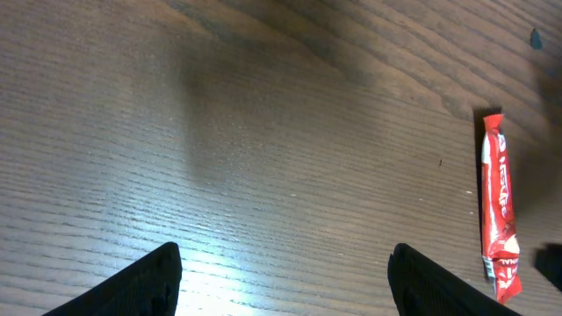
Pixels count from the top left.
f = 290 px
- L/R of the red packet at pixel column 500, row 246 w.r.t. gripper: right
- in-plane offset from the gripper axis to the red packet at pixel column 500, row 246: right 0.181 m / down 0.096 m
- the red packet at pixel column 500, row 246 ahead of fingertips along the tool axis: 0.108 m
